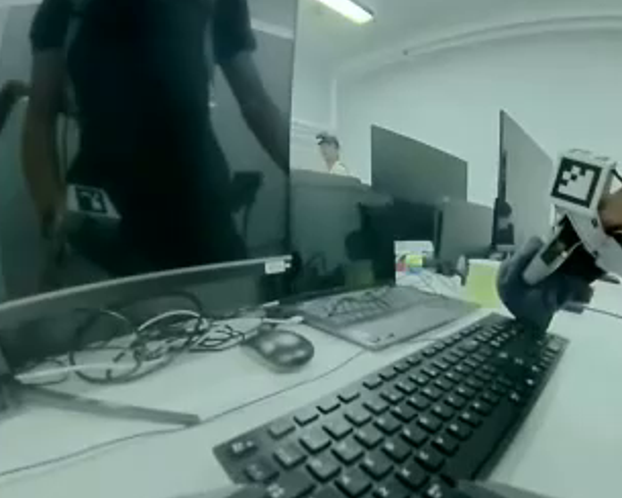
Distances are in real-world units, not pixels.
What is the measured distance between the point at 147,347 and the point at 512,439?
1.383 ft

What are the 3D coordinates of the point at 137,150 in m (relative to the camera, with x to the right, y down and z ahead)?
(-0.148, -0.090, 0.261)

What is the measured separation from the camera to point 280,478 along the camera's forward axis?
0.442 ft

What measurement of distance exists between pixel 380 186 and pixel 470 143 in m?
2.383

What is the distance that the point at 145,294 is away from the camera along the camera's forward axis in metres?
0.261

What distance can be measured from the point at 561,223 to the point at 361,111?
3678 mm

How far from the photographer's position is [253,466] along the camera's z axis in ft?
0.463

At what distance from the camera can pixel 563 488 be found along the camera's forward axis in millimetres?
115

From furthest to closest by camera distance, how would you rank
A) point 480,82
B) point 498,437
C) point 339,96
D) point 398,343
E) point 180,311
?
point 339,96 → point 480,82 → point 180,311 → point 398,343 → point 498,437

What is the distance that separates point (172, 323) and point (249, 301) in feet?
0.430

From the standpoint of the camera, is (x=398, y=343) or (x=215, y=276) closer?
(x=215, y=276)

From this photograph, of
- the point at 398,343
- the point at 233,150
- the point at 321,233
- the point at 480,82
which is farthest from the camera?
the point at 480,82

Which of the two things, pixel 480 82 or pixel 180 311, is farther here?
pixel 480 82

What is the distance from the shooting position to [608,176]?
263 mm

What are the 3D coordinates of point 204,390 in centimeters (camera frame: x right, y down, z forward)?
(-10.9, 13.3, 27.7)

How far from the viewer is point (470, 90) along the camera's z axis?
9.005ft

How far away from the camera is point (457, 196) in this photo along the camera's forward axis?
3.968 feet

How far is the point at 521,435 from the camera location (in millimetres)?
176

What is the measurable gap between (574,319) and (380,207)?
47.2cm

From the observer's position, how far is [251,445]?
157mm

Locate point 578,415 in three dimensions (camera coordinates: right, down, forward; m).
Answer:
(0.243, 0.138, 0.187)

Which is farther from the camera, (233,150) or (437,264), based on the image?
(437,264)

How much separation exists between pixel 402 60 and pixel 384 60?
0.781 feet
